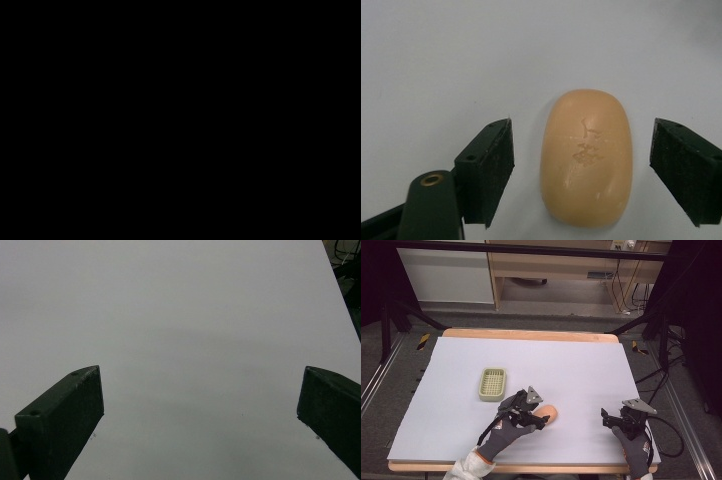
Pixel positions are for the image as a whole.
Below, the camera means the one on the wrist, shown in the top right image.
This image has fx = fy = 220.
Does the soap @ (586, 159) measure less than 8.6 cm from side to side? yes
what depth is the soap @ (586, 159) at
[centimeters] 13.0 cm
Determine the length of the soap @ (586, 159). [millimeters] 88 mm
